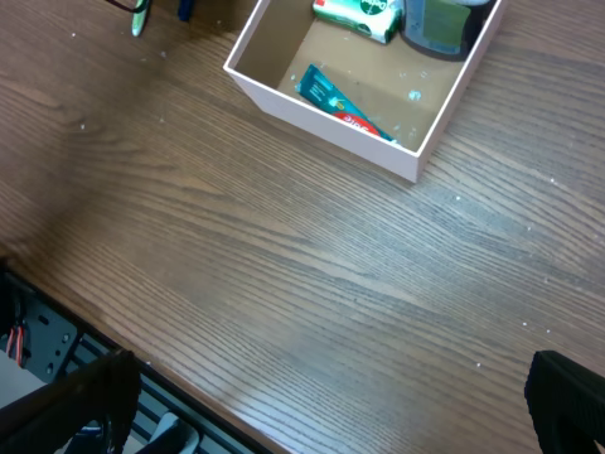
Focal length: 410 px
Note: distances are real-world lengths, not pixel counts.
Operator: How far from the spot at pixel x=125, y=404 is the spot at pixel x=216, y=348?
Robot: Estimated: 36.0cm.
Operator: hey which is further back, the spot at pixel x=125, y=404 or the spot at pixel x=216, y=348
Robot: The spot at pixel x=216, y=348 is more distant.
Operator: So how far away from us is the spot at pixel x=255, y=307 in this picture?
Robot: Maybe 43.3cm.
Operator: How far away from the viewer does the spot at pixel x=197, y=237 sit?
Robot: 45.8cm, roughly.
